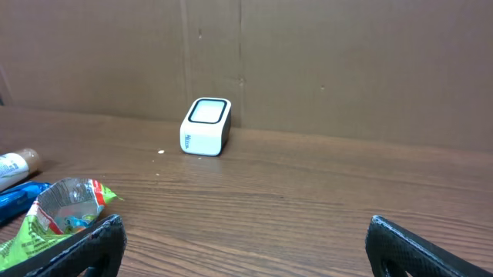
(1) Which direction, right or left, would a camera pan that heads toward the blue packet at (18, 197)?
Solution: Left
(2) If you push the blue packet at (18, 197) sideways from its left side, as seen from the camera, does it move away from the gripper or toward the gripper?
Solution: Toward the gripper
